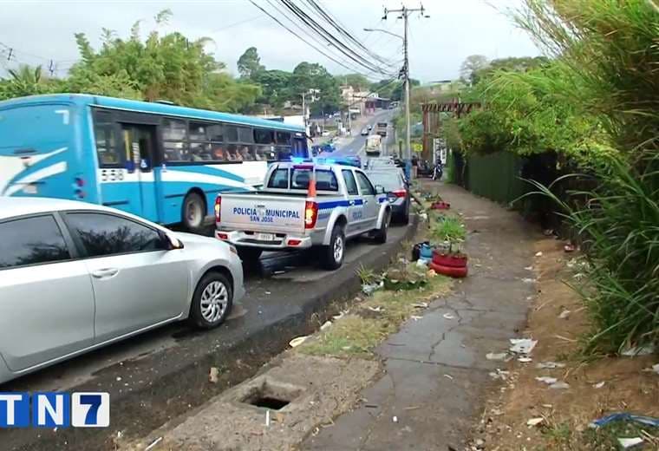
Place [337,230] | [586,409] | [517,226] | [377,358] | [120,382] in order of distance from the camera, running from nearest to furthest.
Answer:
[586,409] < [120,382] < [377,358] < [337,230] < [517,226]

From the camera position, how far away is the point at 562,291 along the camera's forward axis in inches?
322

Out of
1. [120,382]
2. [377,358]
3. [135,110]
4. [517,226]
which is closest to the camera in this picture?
[120,382]

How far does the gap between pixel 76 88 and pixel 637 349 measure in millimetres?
21961

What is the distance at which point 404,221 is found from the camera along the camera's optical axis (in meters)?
16.4

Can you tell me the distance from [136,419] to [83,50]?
25.3m

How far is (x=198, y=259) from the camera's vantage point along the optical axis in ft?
20.0

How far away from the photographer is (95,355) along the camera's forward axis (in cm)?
534

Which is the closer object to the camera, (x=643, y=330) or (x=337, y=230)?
(x=643, y=330)

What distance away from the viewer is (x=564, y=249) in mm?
11555

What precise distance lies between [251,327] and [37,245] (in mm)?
2589

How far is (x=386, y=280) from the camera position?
896 cm

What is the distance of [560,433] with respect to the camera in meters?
3.76

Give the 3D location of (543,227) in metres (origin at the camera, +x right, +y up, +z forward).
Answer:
(5.71, -0.06, 15.52)

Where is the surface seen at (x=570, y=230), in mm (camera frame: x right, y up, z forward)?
(4954, -98, 11922)

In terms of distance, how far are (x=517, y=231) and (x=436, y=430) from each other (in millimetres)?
12315

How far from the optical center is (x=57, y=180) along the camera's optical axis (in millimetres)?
10547

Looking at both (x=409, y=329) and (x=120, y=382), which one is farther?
(x=409, y=329)

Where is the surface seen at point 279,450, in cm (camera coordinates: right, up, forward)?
(-34, -153, 394)

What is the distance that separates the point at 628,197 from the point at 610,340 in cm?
116

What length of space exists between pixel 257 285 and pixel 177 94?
68.5 feet

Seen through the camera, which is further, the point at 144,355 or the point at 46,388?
the point at 144,355

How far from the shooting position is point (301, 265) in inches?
403
